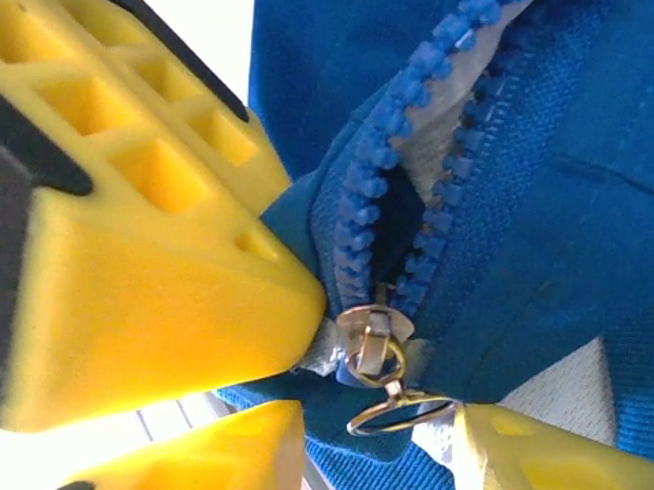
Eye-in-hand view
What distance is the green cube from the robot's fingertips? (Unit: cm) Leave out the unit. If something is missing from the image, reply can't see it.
can't see it
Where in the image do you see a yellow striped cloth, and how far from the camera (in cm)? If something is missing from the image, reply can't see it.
can't see it
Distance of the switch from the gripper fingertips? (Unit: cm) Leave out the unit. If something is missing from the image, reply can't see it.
can't see it
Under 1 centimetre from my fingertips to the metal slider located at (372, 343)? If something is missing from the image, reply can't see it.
No.
